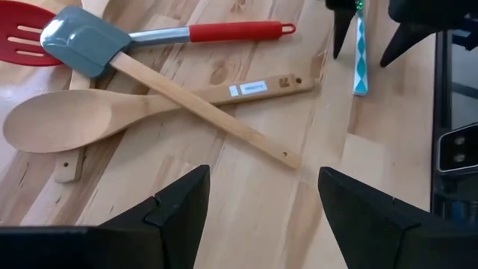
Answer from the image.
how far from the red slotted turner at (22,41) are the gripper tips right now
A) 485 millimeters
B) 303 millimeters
B)
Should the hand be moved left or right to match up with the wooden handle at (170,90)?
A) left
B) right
A)
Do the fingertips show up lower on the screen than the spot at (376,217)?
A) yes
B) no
B)
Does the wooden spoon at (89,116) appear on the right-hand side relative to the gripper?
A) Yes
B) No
B)
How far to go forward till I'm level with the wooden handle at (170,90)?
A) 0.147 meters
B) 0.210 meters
A)
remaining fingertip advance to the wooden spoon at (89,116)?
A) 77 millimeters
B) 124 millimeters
B)
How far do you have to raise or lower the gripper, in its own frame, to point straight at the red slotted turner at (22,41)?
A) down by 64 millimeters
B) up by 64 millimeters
B)
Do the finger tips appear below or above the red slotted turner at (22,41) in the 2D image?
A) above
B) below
B)
